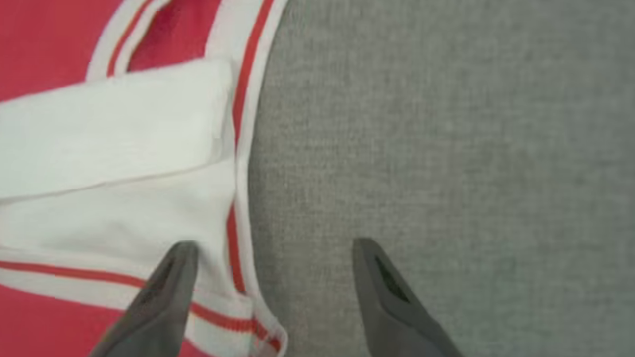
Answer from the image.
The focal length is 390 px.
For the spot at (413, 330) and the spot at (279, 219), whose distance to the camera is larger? the spot at (279, 219)
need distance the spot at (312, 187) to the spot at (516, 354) approx. 3.0 inches
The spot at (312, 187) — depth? approx. 4.9 inches
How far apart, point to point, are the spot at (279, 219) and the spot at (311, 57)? approx. 2.0 inches
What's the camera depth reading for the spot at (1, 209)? approx. 4.5 inches
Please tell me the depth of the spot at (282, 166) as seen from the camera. approx. 4.9 inches
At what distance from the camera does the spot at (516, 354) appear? approx. 4.5 inches
